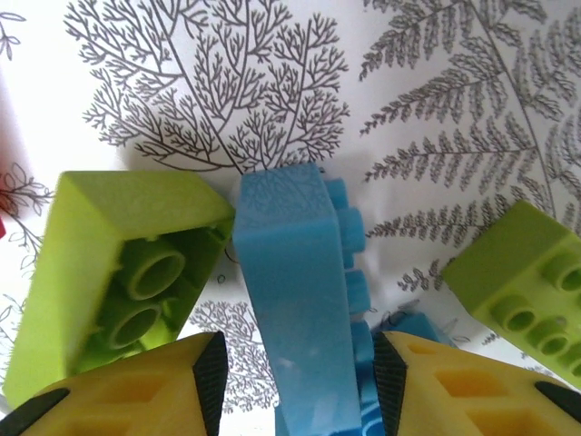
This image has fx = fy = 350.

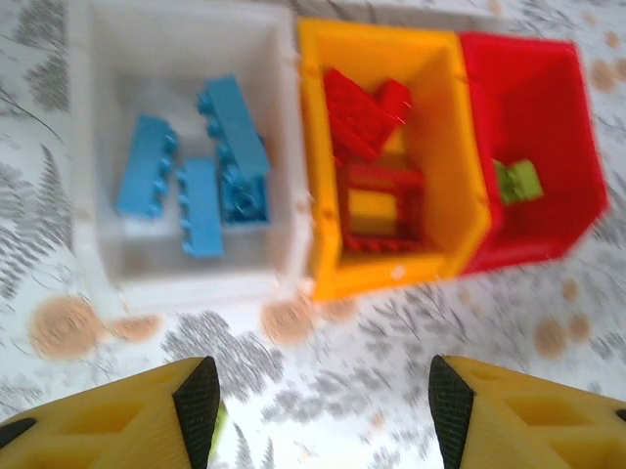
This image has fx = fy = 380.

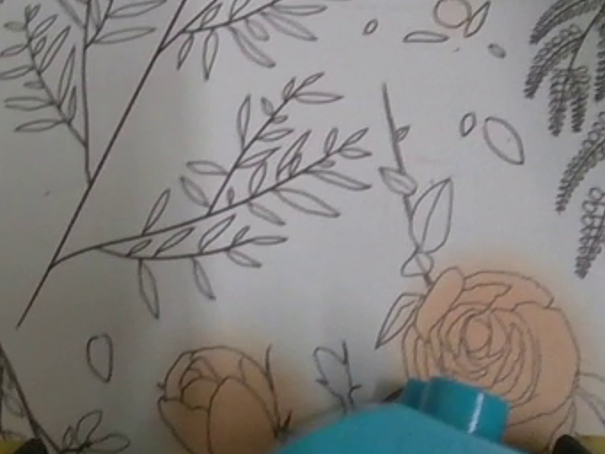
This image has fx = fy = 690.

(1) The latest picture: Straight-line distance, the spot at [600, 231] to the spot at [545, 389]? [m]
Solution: About 0.026 metres
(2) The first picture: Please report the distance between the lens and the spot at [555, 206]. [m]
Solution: About 0.101 metres
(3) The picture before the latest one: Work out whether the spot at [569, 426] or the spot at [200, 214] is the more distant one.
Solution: The spot at [200, 214]
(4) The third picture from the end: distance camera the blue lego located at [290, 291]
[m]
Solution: About 0.068 metres
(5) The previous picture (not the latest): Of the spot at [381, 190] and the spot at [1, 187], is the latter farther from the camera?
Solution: Nope
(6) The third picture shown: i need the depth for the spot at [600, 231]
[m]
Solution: About 0.107 metres
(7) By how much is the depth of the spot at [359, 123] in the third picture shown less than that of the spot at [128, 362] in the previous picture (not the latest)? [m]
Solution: 0.142 metres
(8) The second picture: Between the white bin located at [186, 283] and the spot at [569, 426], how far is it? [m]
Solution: About 0.205 metres
